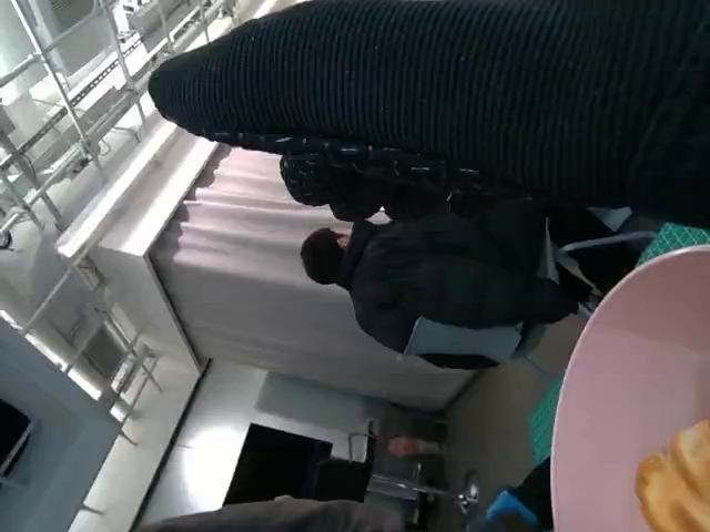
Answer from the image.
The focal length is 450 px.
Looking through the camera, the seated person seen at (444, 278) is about 44.5 inches away.
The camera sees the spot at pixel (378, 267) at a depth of 47.9 inches.
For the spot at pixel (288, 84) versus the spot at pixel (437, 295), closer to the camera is the spot at pixel (288, 84).
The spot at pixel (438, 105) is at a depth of 2.5 inches.
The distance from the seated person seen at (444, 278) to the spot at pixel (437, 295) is 1.8 inches.
